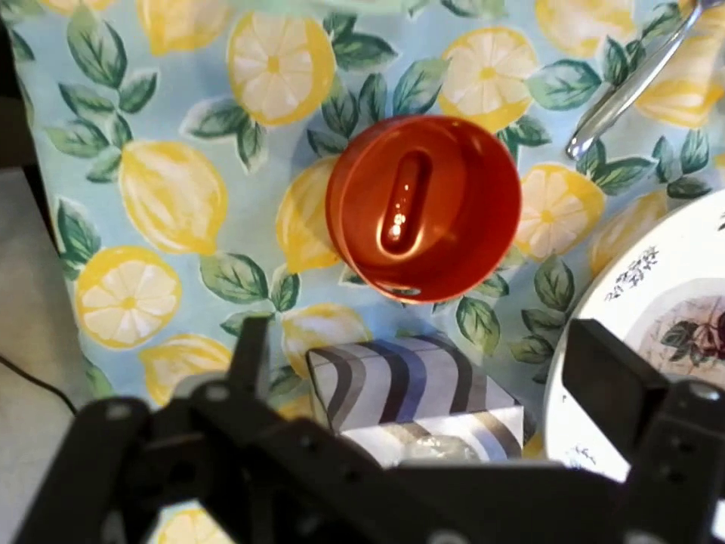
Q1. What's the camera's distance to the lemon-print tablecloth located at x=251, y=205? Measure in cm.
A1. 40 centimetres.

